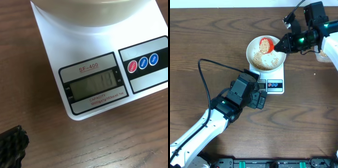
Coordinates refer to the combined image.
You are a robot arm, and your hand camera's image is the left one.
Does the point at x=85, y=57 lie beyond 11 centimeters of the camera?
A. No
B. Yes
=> B
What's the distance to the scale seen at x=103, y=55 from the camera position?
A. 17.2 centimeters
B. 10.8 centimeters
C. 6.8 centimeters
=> A
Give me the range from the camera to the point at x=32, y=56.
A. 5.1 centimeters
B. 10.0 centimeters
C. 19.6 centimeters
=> C
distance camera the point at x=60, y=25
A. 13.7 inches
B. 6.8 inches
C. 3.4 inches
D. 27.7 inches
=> B
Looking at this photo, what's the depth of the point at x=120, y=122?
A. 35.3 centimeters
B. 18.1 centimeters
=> B
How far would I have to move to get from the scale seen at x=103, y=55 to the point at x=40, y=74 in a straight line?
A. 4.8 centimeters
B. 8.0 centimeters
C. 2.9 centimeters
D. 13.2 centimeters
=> B
